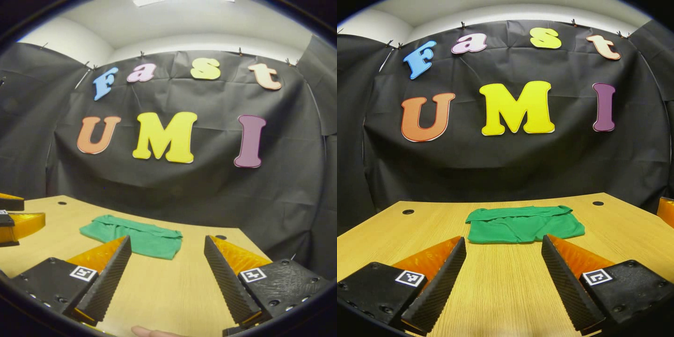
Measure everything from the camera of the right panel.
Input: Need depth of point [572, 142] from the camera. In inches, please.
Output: 27.4 inches.
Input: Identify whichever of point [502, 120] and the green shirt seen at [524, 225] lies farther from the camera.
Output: Point [502, 120].
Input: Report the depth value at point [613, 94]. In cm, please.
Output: 61.3 centimeters.
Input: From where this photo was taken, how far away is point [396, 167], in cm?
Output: 69.3 centimeters.
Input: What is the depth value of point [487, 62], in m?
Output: 0.661 meters.
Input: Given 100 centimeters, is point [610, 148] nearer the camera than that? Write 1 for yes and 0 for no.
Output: 1
